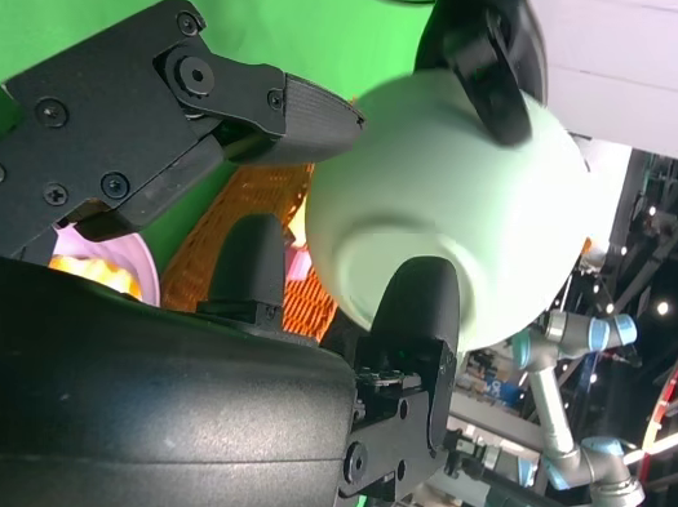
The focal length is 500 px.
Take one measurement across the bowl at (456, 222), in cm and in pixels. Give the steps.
Real size ≈ 17.1 cm
Opposite edges: (314, 172), (581, 250)
Size in pixels = √((581 - 314)² + (250 - 172)²) = 278 px
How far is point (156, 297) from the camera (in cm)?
38.9
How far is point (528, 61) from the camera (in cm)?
32.4
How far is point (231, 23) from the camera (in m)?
0.41
